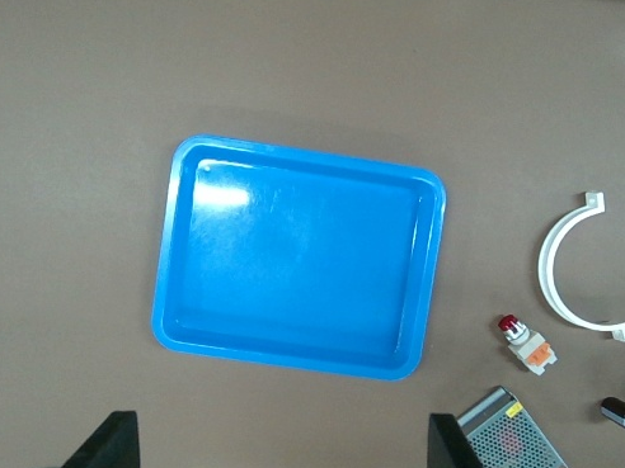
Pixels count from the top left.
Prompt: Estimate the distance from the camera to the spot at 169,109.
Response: That's 618 mm.

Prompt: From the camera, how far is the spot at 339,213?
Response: I'd say 626 mm.

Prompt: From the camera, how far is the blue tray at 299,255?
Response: It's about 625 mm away.

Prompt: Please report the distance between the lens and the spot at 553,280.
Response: Somewhere near 622 mm.

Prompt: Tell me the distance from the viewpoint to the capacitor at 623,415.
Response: About 605 mm from the camera.

